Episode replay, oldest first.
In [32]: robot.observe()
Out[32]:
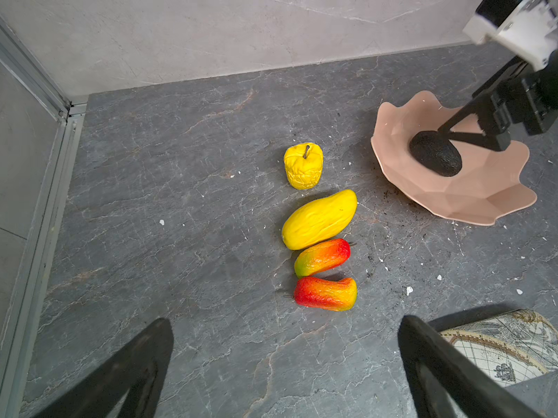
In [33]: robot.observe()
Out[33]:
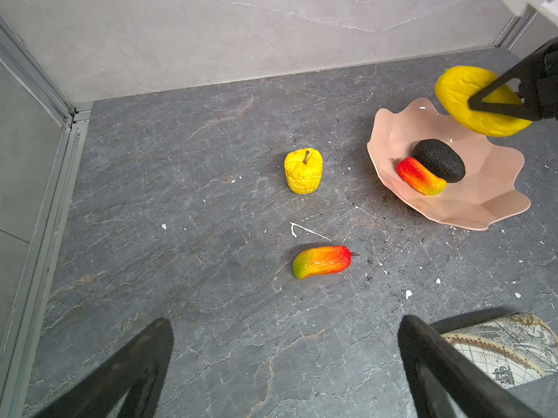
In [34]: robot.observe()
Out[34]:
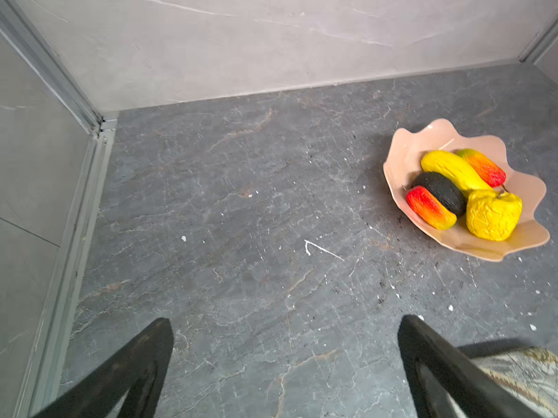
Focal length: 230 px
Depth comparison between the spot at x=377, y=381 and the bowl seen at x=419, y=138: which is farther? bowl seen at x=419, y=138
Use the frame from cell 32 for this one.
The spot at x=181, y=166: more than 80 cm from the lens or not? no
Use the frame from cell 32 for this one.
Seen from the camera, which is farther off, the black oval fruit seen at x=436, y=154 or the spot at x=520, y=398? black oval fruit seen at x=436, y=154
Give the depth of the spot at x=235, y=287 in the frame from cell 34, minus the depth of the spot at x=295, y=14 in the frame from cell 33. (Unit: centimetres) -13.2
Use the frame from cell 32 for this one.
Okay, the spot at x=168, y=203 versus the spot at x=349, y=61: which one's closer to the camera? spot at x=168, y=203
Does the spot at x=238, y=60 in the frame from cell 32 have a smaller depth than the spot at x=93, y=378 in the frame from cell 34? no
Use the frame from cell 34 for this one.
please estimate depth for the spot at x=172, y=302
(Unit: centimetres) 35.2
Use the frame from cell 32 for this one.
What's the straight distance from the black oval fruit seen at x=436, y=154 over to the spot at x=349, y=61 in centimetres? 33.9
